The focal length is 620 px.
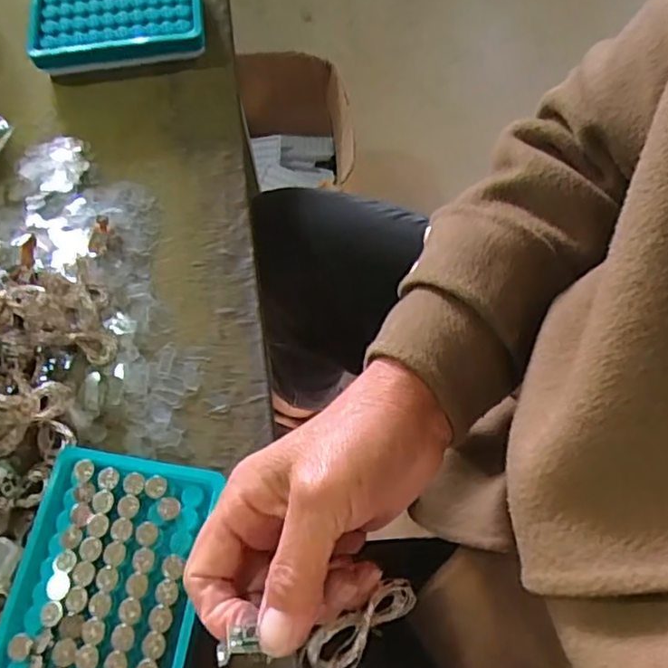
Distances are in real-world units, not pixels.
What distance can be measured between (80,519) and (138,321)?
120 millimetres

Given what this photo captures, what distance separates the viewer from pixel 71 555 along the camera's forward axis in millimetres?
320

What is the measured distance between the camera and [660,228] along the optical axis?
0.641 feet

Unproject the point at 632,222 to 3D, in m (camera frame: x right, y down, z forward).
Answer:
(0.099, -0.038, 0.204)

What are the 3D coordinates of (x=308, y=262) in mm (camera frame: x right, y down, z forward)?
(-20, -57, 472)

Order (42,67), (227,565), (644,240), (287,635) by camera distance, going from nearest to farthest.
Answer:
(644,240)
(287,635)
(227,565)
(42,67)

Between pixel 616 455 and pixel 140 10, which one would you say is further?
pixel 140 10

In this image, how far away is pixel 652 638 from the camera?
205 millimetres

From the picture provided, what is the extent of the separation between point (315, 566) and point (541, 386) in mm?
118

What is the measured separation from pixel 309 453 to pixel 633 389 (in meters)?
0.12

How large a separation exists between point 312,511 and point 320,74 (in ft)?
2.97

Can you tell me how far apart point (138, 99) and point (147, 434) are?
0.26m

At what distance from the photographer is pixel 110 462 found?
0.34m

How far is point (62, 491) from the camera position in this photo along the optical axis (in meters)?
0.34

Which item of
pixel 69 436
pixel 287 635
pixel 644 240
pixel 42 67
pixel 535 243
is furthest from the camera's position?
pixel 42 67

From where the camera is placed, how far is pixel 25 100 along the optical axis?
44.7cm

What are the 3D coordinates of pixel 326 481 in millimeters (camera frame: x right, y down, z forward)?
(-3, 56, 243)

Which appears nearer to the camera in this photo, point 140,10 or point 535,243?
point 535,243

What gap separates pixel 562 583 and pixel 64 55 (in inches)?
18.12

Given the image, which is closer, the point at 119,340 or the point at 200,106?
the point at 119,340

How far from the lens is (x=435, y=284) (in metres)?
0.29

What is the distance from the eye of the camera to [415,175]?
1.37 m

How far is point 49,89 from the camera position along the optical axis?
17.72 inches
